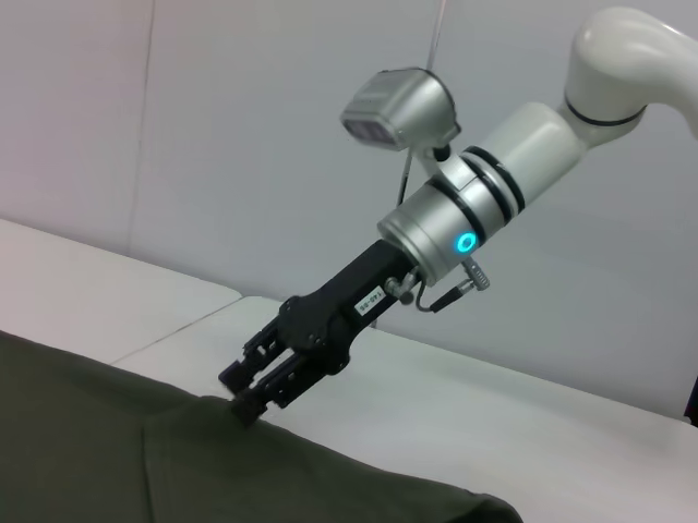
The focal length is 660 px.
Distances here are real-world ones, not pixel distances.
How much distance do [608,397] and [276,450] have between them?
48.3 centimetres

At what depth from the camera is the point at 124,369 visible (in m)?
0.638

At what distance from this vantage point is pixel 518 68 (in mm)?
779

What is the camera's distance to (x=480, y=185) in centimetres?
48.0

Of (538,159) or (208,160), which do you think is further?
(208,160)

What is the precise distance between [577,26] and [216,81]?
0.451 meters

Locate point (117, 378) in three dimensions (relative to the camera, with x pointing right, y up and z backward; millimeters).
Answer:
(-202, -102, -603)

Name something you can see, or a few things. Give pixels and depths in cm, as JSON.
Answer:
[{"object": "shirt", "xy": [109, 447], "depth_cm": 50.8}]

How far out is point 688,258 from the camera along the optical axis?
2.544 feet

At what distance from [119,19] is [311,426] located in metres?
0.629

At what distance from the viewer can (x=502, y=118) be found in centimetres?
79.5

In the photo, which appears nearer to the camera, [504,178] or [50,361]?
[504,178]

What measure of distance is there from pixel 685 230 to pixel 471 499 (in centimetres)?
45.7

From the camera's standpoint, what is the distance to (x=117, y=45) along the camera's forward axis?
91.4 cm

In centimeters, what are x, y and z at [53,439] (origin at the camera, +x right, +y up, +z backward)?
(-21.6, -13.1, -50.5)

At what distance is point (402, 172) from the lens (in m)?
0.843

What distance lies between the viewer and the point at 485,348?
2.811 feet

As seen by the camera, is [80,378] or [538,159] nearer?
[538,159]
